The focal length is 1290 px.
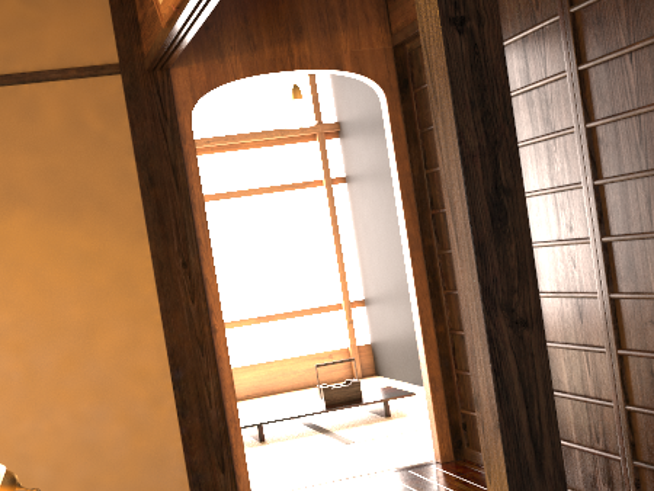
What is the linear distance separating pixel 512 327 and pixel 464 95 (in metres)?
0.39

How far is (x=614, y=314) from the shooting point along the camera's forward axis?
4269 mm

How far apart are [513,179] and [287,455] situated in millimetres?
5214

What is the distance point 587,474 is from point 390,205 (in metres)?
4.82

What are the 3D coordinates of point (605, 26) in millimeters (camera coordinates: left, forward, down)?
(-884, 4071, -695)

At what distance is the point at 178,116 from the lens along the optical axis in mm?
5901

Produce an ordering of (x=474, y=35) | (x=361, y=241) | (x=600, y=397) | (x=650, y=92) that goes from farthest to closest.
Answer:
(x=361, y=241)
(x=600, y=397)
(x=650, y=92)
(x=474, y=35)

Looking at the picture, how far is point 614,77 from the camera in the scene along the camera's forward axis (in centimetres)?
406

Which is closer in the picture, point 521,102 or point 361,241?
point 521,102

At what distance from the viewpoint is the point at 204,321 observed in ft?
19.3

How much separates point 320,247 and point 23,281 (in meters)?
9.13

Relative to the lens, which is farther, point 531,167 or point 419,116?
point 419,116

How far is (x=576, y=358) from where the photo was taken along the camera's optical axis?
4648 millimetres

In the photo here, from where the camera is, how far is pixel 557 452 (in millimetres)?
2116

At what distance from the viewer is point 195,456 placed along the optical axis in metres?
5.86

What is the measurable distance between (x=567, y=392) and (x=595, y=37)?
1370mm

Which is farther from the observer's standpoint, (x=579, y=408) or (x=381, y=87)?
(x=381, y=87)

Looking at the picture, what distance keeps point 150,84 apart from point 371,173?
399cm

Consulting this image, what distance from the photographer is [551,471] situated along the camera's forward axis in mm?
2112

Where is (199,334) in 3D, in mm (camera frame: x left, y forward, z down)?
(570, 5885, 406)

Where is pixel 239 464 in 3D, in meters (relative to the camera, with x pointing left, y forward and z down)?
(0.40, 5.91, 1.00)

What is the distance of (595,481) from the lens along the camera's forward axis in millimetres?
4634

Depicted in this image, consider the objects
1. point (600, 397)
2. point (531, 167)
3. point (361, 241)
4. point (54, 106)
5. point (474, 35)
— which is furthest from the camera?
point (361, 241)
